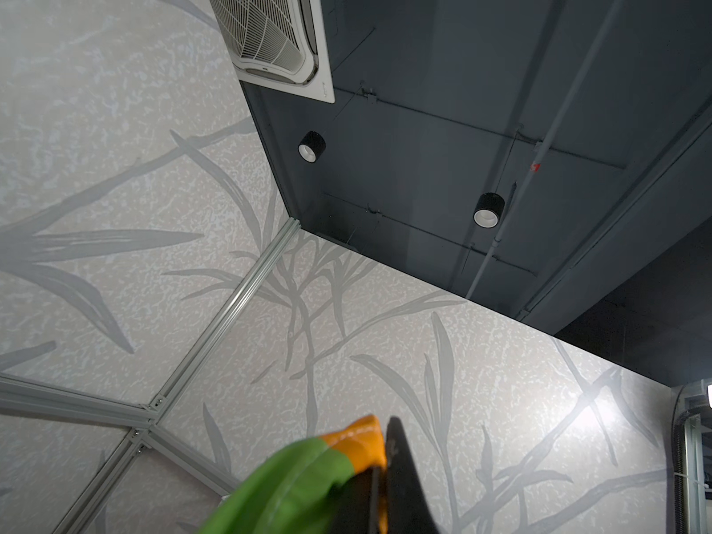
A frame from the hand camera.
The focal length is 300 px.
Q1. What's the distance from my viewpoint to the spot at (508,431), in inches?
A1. ~24.6 in

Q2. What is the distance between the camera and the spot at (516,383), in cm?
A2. ~66.8 cm

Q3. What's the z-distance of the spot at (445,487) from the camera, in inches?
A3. ~23.2 in

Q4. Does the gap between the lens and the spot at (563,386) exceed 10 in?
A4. yes

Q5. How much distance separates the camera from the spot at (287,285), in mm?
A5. ~845 mm

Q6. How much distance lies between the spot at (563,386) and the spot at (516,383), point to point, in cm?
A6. ~10.5 cm

